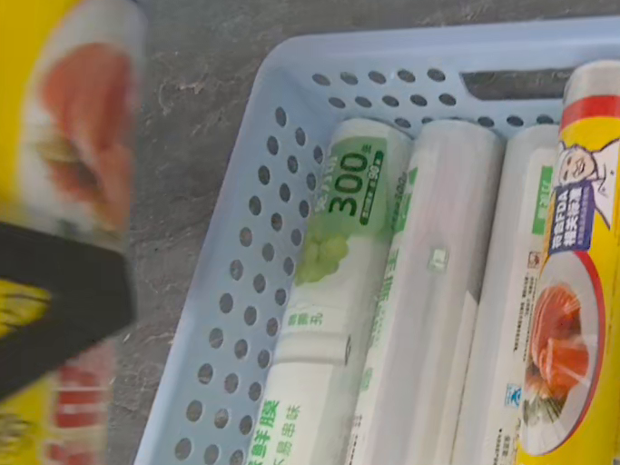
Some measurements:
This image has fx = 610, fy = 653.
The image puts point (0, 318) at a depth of 14.4 centimeters.
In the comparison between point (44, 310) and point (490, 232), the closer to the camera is point (44, 310).
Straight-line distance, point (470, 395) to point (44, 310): 15.7 centimeters.
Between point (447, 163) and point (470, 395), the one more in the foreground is point (470, 395).
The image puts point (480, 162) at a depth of 28.8 centimeters.
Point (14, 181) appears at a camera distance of 15.7 centimeters.
